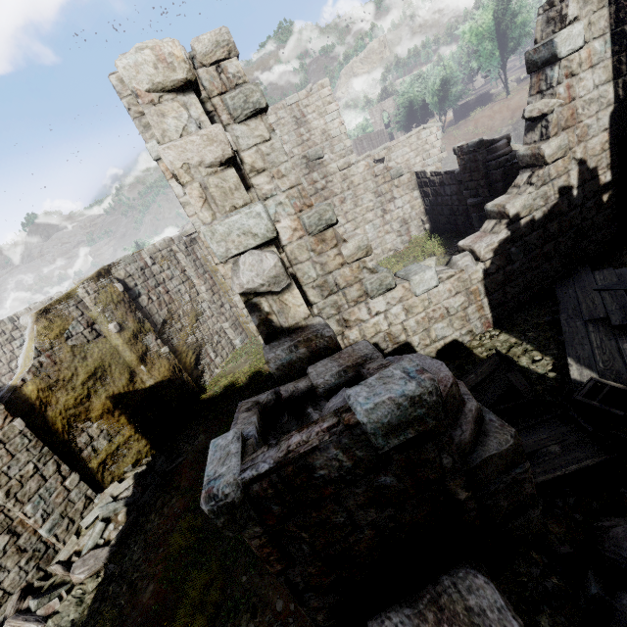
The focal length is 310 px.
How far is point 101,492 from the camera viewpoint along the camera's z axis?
9.49 meters

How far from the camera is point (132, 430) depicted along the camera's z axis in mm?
10719

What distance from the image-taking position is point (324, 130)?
18.8m

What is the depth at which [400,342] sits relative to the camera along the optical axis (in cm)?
775

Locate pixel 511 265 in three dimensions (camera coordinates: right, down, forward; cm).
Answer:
(498, -119, 787)

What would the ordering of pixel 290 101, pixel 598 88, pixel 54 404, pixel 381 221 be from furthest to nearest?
pixel 290 101
pixel 381 221
pixel 54 404
pixel 598 88

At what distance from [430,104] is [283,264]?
193 feet

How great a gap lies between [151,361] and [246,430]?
1121cm

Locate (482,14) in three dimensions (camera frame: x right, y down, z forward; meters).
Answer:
(22.14, -39.20, 41.06)

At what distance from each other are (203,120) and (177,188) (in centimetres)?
206

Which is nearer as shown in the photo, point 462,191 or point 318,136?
point 462,191

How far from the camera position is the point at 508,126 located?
41.9 meters

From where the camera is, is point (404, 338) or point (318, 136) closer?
point (404, 338)

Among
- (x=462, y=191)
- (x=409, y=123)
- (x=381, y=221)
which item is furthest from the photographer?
(x=409, y=123)

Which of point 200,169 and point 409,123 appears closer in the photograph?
point 200,169

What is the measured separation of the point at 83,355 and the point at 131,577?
20.7ft

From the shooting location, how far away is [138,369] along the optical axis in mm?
11344

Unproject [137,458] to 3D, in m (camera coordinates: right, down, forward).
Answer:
(-5.98, 4.95, 10.66)

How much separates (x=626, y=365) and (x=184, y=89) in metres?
8.06

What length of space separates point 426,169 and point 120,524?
1773 centimetres

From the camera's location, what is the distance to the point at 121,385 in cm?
1078

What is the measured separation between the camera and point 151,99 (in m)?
3.61

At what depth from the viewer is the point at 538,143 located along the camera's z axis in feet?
24.4
